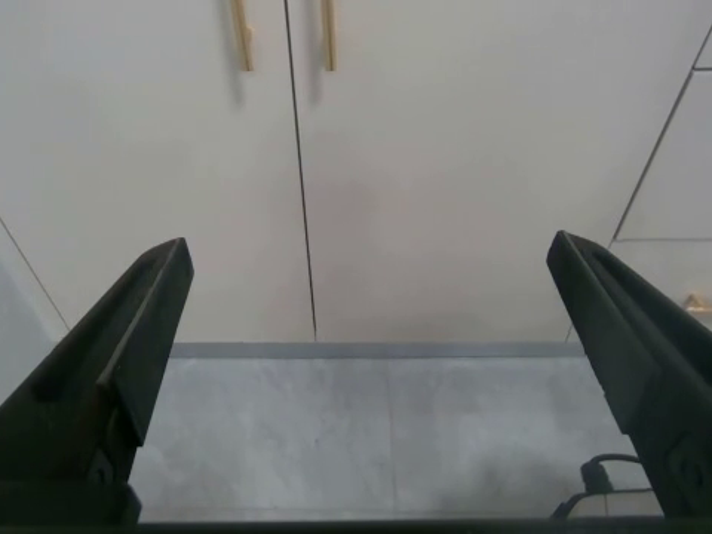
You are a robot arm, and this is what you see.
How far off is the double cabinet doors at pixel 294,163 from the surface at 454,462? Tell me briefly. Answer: Best guess: 51.2cm.
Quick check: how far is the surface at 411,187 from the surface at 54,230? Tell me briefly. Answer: roughly 47.2cm
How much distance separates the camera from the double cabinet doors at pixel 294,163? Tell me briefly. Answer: Estimated at 56.2cm.
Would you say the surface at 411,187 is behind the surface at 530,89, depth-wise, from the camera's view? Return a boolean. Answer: true
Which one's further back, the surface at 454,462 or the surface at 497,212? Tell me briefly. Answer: the surface at 454,462
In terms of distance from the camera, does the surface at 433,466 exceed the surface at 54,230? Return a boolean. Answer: true
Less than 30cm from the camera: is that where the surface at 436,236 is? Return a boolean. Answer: false
